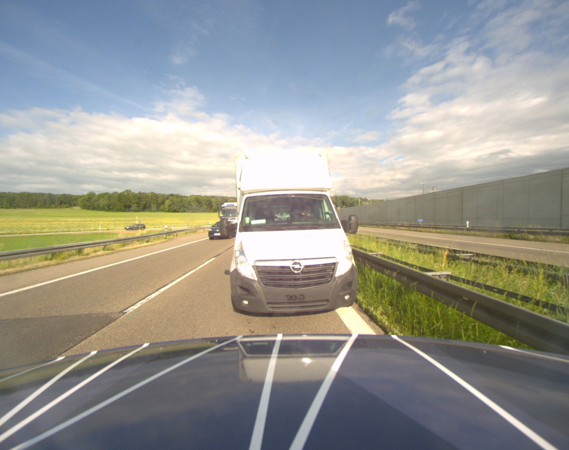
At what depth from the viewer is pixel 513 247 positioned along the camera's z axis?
13217mm

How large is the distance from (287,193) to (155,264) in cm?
775

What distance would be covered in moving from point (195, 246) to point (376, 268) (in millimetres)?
13343

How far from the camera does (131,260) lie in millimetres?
10531

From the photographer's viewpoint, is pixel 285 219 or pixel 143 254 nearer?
pixel 285 219

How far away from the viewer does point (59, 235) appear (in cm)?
4224

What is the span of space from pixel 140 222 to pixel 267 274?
195ft

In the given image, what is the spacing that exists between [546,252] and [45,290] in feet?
65.9

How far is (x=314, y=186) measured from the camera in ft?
14.2

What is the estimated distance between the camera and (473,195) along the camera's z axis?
28342 millimetres

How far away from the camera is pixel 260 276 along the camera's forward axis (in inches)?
119

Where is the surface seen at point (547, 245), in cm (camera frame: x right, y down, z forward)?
(1619, 126, 1403)

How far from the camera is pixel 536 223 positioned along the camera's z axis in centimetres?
2162

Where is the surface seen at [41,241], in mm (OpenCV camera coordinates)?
(-37653, 2585, 33627)

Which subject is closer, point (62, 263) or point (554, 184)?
point (62, 263)

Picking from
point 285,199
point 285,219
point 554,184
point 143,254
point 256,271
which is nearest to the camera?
point 256,271

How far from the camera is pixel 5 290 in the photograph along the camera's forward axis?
237 inches

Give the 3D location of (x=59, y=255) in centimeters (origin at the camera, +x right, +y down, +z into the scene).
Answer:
(-1007, 136, 975)

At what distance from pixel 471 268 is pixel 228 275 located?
200 inches

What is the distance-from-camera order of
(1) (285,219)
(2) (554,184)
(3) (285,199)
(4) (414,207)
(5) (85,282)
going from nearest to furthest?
(3) (285,199) < (1) (285,219) < (5) (85,282) < (2) (554,184) < (4) (414,207)

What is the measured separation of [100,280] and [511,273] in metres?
10.4

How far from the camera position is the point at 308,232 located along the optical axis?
343 cm

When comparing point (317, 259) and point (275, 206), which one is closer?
point (317, 259)
